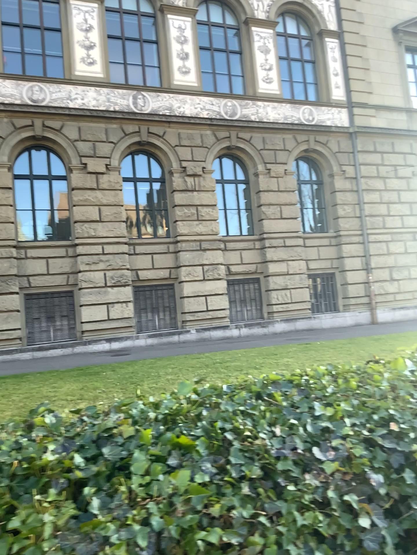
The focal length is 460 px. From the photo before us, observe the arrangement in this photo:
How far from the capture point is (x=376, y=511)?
1.26 metres

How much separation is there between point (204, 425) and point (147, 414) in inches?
9.2

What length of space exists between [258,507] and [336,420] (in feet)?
1.50

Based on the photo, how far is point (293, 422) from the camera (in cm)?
150

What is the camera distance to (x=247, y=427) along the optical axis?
57.3 inches

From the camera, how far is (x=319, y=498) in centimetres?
125

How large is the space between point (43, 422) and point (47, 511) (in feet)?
1.40

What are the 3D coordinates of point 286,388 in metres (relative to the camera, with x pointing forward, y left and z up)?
(1.76, -0.30, -0.45)

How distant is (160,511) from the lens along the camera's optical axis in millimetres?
1144

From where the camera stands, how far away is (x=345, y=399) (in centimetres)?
167

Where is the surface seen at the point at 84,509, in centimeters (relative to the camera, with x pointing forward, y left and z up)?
(115, 31, -60)

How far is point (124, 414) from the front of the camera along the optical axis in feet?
5.40

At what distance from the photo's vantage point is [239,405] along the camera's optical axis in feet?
5.22

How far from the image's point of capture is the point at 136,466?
50.5 inches

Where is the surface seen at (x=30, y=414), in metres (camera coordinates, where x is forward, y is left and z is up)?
(1.62, 0.62, -0.50)
